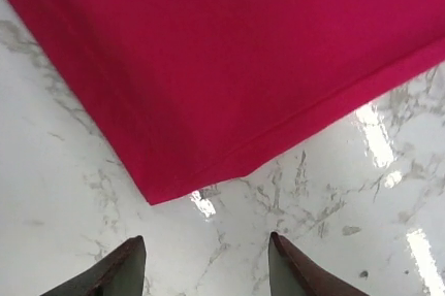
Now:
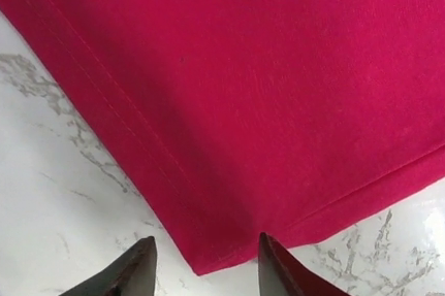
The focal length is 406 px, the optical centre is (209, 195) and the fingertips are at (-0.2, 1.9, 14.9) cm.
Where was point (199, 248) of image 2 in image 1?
[151, 182]
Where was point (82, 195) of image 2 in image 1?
[55, 136]
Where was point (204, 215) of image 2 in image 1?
[154, 152]
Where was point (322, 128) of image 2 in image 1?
[246, 75]
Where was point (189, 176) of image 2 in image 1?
[141, 120]
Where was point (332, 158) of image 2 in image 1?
[252, 101]
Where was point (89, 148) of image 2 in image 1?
[61, 95]
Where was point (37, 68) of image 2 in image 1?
[22, 31]
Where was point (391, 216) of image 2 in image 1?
[305, 155]
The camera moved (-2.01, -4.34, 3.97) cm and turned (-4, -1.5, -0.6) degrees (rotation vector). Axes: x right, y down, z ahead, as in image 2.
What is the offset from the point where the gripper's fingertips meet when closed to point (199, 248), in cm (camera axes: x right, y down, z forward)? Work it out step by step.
Same point in image 1: (151, 182)
Lens distortion: small
Corrected for the turn = (151, 182) rotated by (4, 1.5, 0.6) degrees = (162, 153)
Shift in y = 153 - 248 = -95 px
Pixels from centre = 153 - 195 = -42 px
Depth = (focal length * move down - pixels from centre * move ahead) / shift = (406 * (-4.34) - (-42) * 3.97) / (-95) = (-1762.04 - (-166.74)) / (-95) = -1595.3 / (-95) = 16.8 cm
Right of the camera = (x - centre x) * depth / focal length = (199 - 209) * 16.8 / 406 = -0.4 cm
Down from the camera = (y - centre y) * depth / focal length = (248 - 195) * 16.8 / 406 = 2.2 cm
From the fingertips = (right, down, depth) - fingertips = (-0.4, 2.2, 16.8) - (-0.2, 1.9, 14.9) = (-0.2, 0.3, 1.9) cm
Between the fingers? maybe
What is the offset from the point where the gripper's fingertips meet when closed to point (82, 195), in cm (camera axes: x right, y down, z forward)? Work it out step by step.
Same point in image 1: (55, 136)
Lens distortion: small
Corrected for the turn = (55, 136) rotated by (4, 1.5, 0.6) degrees = (66, 106)
Shift in y = 106 - 195 = -89 px
Pixels from centre = 106 - 195 = -89 px
Depth = (focal length * move down - pixels from centre * move ahead) / shift = (406 * (-4.34) - (-89) * 3.97) / (-89) = (-1762.04 - (-353.33)) / (-89) = -1408.71 / (-89) = 15.8 cm
Right of the camera = (x - centre x) * depth / focal length = (82 - 209) * 15.8 / 406 = -4.9 cm
Down from the camera = (y - centre y) * depth / focal length = (195 - 195) * 15.8 / 406 = 0.0 cm
From the fingertips = (right, down, depth) - fingertips = (-4.9, 0.0, 15.8) - (-0.2, 1.9, 14.9) = (-4.7, -1.9, 0.9) cm
Between the fingers? no
